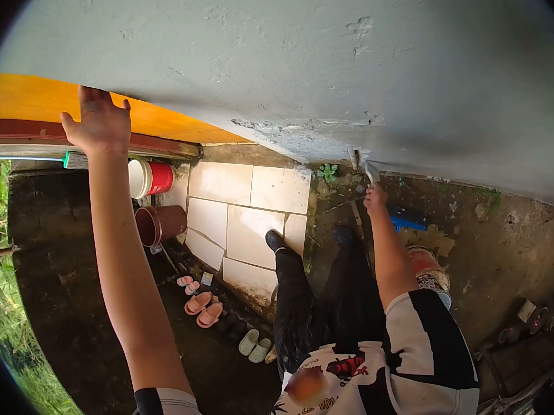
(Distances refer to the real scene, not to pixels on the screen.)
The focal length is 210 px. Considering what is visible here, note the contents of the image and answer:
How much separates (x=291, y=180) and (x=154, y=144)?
3.049 feet

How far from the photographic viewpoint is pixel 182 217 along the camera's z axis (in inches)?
66.64

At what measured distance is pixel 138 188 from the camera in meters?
1.38

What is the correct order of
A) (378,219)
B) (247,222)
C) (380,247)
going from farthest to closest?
(247,222) > (378,219) > (380,247)

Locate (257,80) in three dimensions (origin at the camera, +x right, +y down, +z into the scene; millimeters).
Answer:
(-23, -138, 201)

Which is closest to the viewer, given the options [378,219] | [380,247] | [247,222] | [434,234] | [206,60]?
[206,60]

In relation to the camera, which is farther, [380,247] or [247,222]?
[247,222]

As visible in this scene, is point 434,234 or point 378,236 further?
point 434,234

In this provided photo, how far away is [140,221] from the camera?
134.9 centimetres

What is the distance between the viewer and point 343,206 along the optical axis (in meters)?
1.30

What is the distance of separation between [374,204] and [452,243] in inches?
43.22

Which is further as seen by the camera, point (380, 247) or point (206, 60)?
point (380, 247)

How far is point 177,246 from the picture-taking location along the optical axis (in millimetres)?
1777

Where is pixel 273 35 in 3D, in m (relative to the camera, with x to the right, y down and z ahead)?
(-0.005, -0.122, 0.115)

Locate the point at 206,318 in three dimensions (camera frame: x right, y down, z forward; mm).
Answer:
(-551, 849, 1405)

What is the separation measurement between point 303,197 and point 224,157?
26.84 inches

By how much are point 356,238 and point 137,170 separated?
164.3 cm

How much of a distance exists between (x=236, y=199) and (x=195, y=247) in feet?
2.11

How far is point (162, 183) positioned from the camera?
63.45 inches

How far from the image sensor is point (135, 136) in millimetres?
1008

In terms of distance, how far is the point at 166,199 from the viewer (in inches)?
71.62

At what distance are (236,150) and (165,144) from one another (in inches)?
20.46

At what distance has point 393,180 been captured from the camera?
119.5 centimetres
